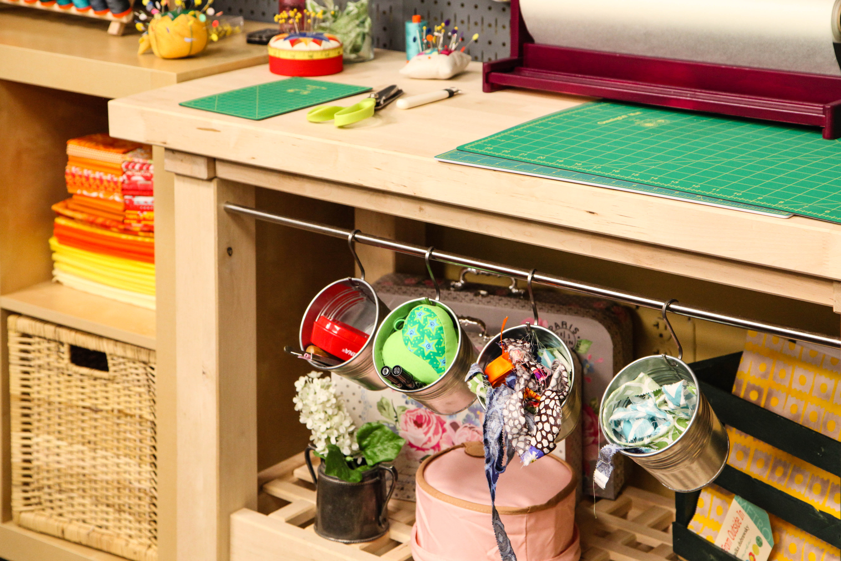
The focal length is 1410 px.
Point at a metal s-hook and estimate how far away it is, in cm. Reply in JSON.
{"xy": [670, 326], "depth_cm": 200.5}
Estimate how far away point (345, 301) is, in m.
2.374
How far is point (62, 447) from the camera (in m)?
2.885
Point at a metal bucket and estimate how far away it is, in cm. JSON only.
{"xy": [691, 444], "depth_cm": 196.6}
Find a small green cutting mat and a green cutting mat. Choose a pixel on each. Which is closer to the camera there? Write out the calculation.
Small green cutting mat: at (274, 97), depth ≈ 238.3 cm
Green cutting mat: at (596, 180), depth ≈ 192.3 cm
Compare the depths: 192.3 < 238.3
Answer: green cutting mat
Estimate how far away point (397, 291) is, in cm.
266.0
